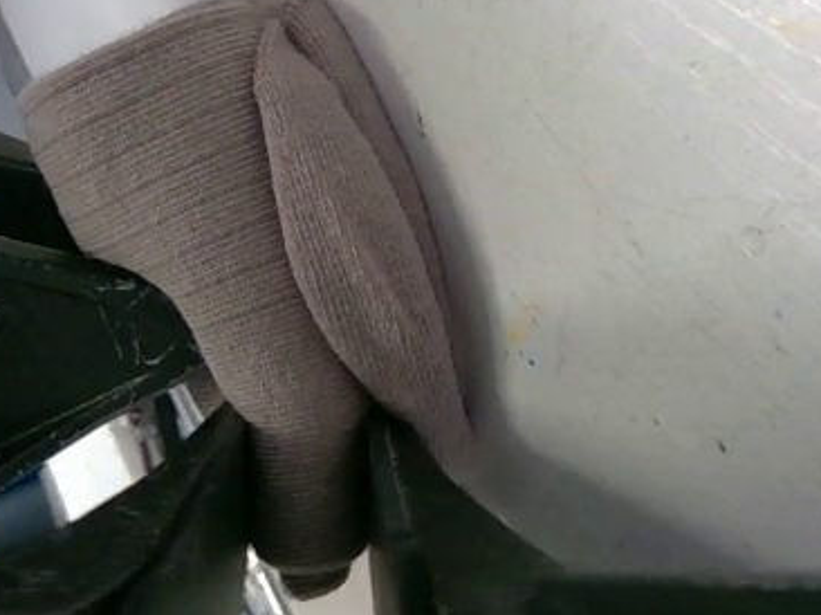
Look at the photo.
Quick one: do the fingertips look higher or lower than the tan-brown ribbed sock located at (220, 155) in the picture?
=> Lower.
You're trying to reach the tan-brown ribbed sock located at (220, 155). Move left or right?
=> Left.
